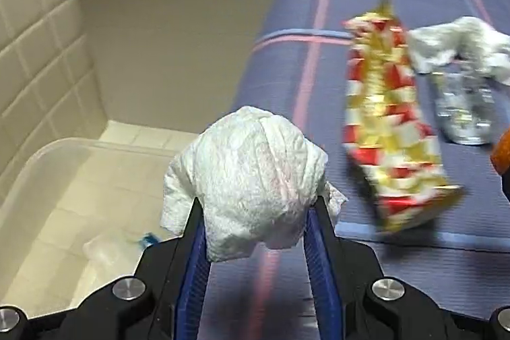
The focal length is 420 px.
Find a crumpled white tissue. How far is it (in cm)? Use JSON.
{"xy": [250, 183], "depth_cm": 11.2}
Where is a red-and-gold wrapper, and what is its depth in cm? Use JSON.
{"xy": [385, 112], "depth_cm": 23.4}
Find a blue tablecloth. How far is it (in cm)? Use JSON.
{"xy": [496, 5], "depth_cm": 37.7}
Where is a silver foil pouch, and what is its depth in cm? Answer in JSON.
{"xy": [459, 106], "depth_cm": 24.5}
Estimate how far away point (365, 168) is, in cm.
20.2
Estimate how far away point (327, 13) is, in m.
0.347
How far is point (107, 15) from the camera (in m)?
1.871
